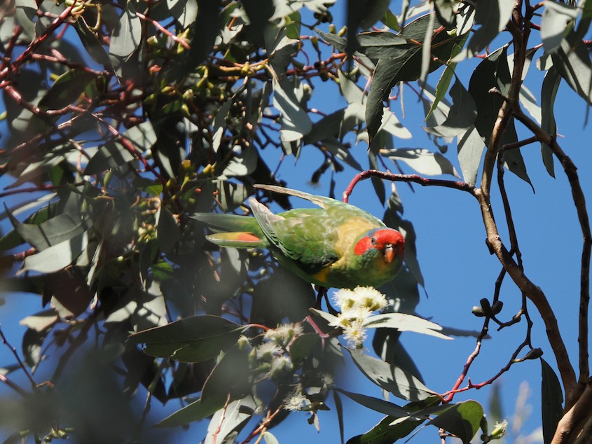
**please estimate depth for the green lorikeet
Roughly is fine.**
110 cm from the camera.

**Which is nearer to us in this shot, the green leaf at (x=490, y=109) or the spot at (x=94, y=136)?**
The green leaf at (x=490, y=109) is closer to the camera.

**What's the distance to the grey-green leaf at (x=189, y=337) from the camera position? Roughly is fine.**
Looks like 93 cm.

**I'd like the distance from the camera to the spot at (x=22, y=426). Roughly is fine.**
106 cm or so.

